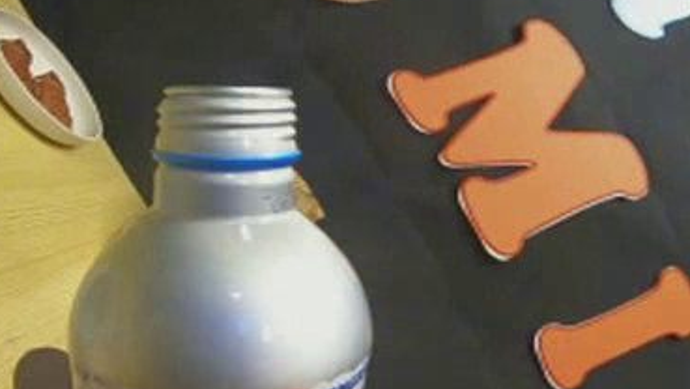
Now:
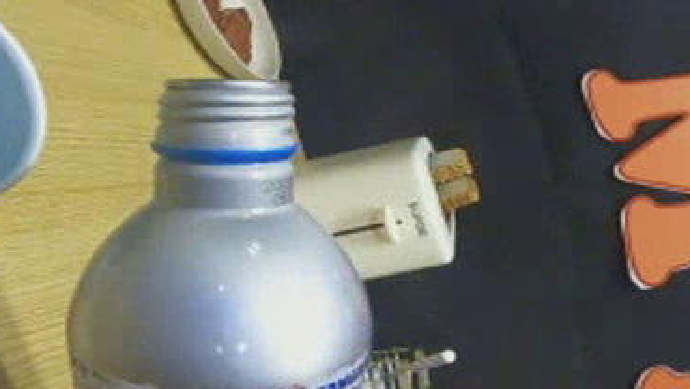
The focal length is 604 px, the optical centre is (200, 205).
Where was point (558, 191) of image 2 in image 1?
[393, 189]
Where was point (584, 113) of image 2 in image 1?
[396, 112]
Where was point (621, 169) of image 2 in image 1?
[445, 156]
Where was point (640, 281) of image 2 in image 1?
[498, 253]
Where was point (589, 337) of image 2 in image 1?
[470, 314]
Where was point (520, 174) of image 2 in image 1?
[354, 181]
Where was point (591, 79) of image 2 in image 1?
[395, 80]
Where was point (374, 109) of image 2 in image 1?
hidden
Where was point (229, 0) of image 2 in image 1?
[37, 66]
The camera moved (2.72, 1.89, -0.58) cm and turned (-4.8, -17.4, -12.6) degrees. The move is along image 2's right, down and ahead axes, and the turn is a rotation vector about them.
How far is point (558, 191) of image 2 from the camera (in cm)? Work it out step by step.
In image 1: (393, 189)
Lens distortion: too large to triangulate
Estimated depth ≈ 70.7 cm
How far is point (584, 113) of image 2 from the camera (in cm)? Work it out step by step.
In image 1: (396, 112)
Lens distortion: too large to triangulate
Estimated depth ≈ 69.4 cm
